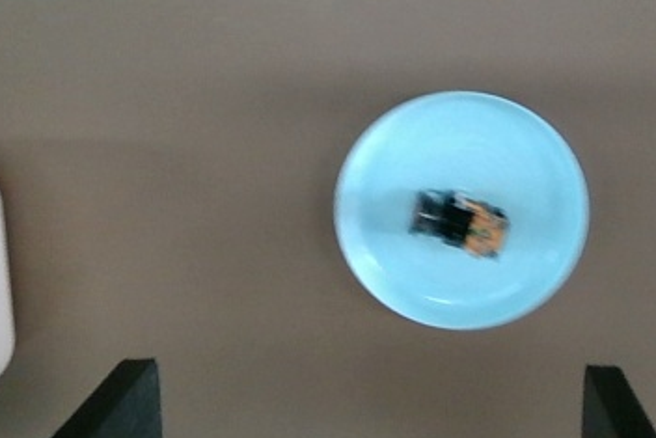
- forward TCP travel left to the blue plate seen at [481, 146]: 14.8 in
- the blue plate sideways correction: right by 2.2 in
